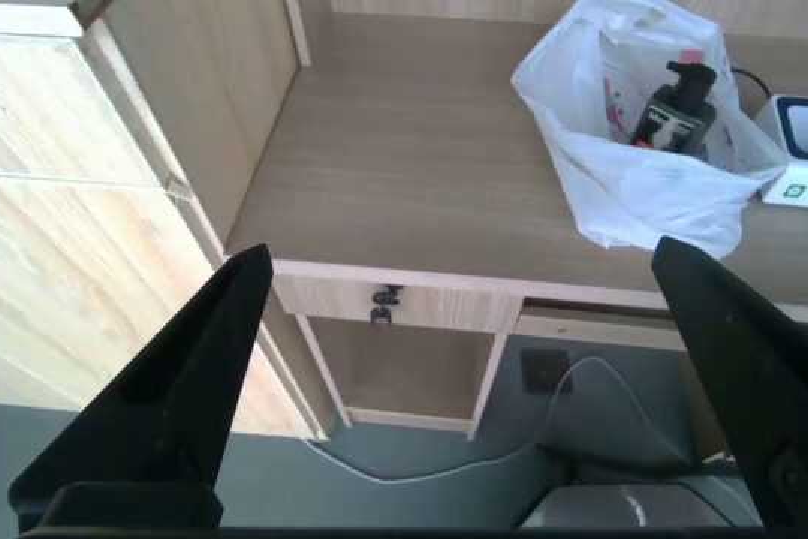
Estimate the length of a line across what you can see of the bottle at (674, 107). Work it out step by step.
Actual size: about 6.0 cm
Edges: (651, 97), (710, 123)
Size in pixels = sqrt((710 - 651)^2 + (123 - 97)^2) = 64 px
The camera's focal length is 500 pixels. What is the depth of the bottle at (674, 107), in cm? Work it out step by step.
Depth = focal length * actual size / size in pixels = 500 * 6.0 / 64 = 46.9 cm
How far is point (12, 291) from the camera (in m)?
0.593
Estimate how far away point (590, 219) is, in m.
0.474
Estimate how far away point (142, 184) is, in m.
0.401
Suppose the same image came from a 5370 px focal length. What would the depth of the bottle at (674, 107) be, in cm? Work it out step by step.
Depth = focal length * actual size / size in pixels = 5370 * 6.0 / 64 = 503.4 cm
